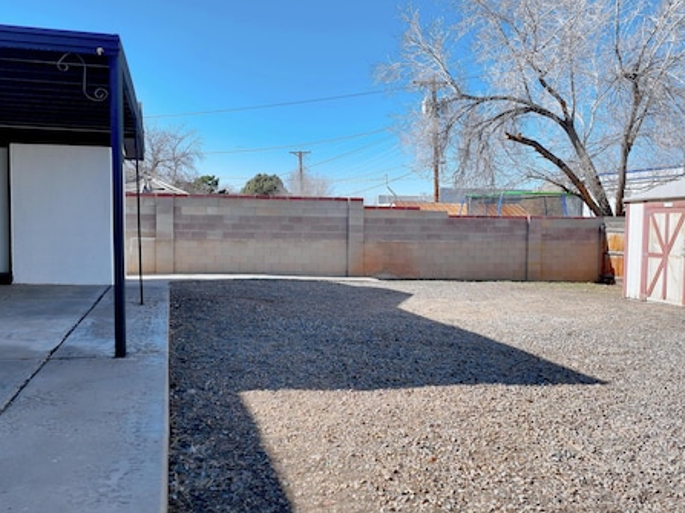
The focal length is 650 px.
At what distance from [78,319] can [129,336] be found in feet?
4.00

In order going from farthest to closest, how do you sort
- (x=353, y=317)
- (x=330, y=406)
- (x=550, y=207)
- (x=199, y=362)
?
(x=550, y=207) → (x=353, y=317) → (x=199, y=362) → (x=330, y=406)

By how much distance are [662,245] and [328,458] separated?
10.8 metres

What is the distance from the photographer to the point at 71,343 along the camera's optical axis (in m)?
5.62

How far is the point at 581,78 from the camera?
1772cm

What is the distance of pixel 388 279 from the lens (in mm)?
16103

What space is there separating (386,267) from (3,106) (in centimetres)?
1004

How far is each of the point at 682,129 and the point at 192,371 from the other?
15818mm

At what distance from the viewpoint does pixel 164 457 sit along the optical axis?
314cm

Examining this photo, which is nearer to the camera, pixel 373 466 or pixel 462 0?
pixel 373 466

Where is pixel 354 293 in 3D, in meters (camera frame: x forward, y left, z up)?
(12.65, -0.24, -0.72)

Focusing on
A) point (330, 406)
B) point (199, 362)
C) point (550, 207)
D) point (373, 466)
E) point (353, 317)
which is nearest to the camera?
point (373, 466)

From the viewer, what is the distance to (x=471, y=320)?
9.45 m

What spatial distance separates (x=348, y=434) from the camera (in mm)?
4119

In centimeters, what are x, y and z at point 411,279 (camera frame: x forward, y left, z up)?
(1633, -175, -59)

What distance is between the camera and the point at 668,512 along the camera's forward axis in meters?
3.10

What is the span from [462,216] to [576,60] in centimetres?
532

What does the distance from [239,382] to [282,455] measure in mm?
1706

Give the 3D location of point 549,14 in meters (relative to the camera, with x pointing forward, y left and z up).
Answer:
(17.33, -5.57, 6.51)

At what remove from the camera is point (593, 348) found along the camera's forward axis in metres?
7.40

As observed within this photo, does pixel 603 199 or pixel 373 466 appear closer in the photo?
pixel 373 466

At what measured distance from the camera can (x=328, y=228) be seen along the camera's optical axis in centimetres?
1609

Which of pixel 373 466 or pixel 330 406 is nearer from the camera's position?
pixel 373 466
